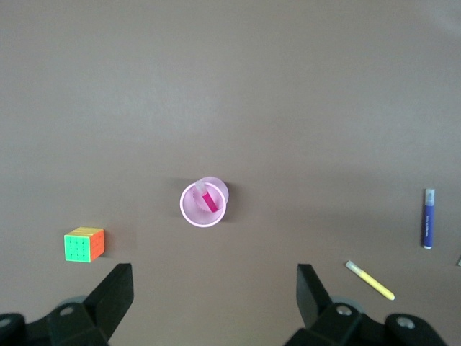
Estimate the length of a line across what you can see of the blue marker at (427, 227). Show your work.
True size ~ 12.9 cm
Opposite edges: (427, 248), (429, 189)
Size in the image = sqrt((429 - 427)**2 + (248 - 189)**2) = 59 px
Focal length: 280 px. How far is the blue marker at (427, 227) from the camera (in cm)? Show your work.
Depth = focal length * true size / size in the image = 280 * 12.9 / 59 = 61.2 cm
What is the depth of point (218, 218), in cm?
54.1
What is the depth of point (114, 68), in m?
0.61
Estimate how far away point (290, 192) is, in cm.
61.9
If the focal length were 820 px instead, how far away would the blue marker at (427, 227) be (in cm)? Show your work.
Depth = focal length * true size / size in the image = 820 * 12.9 / 59 = 179.3 cm
